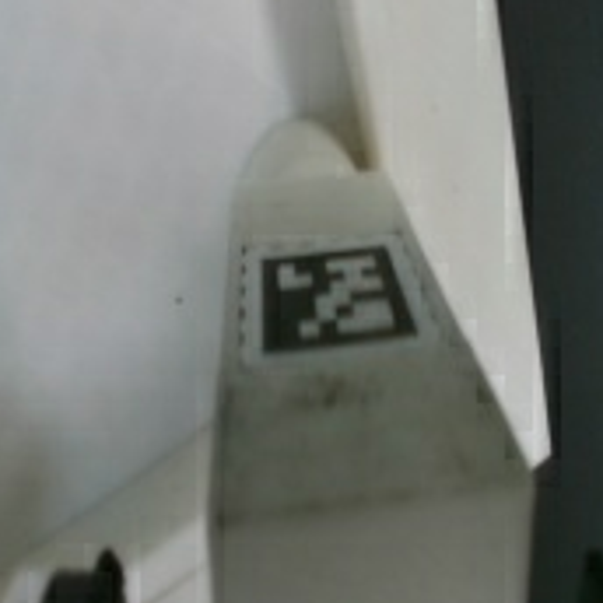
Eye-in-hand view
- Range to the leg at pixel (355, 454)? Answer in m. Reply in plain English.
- The camera is 0.058 meters from the leg at pixel (355, 454).
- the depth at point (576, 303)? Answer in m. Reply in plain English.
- It's about 0.158 meters away.
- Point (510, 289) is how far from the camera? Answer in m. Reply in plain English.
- Close to 0.125 meters.
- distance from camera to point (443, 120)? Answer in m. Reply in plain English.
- The depth is 0.115 meters.
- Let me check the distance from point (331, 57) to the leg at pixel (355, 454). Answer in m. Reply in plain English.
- 0.088 meters or so.
